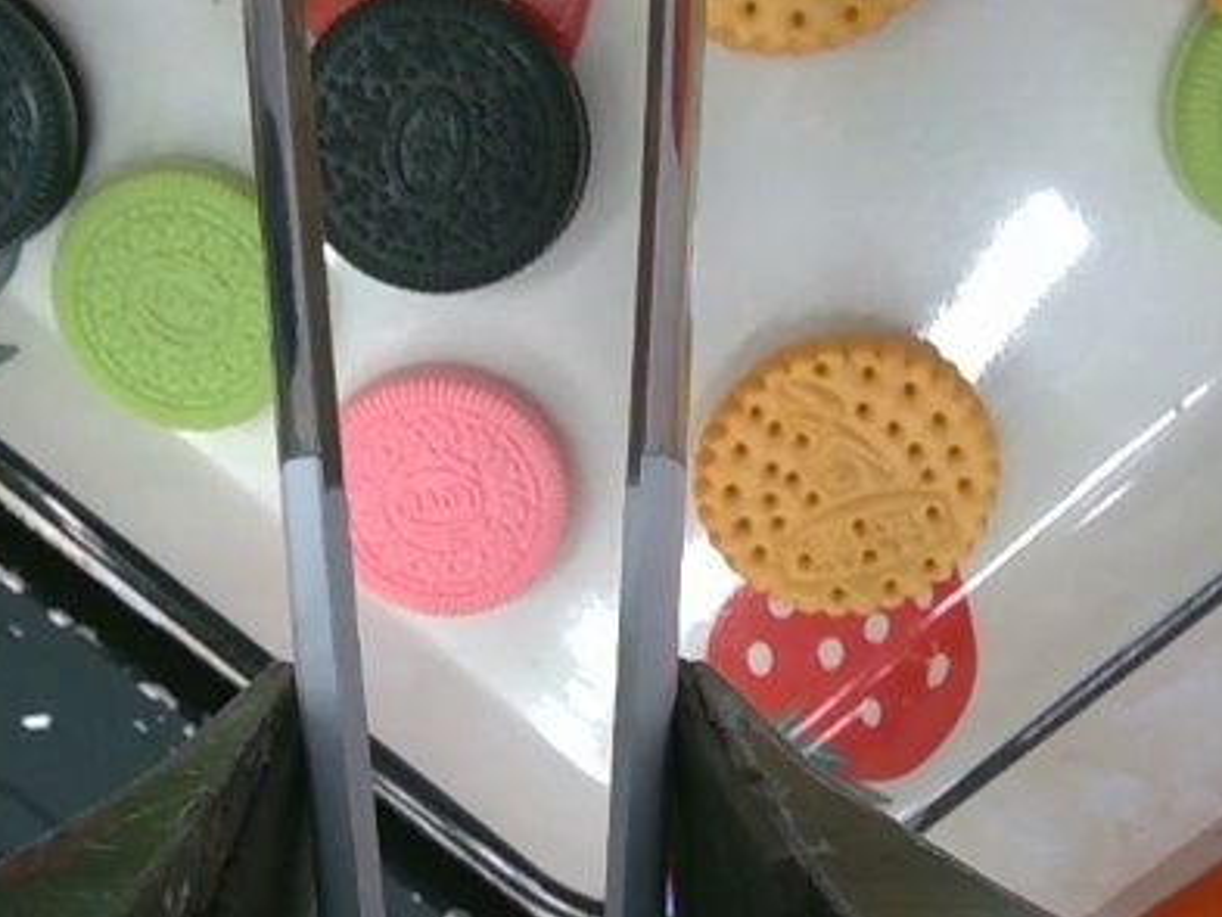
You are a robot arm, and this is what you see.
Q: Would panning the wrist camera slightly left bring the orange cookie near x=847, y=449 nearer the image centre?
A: no
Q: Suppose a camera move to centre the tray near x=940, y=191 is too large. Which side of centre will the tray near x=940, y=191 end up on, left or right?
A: left
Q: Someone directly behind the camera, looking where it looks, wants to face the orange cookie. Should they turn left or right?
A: right
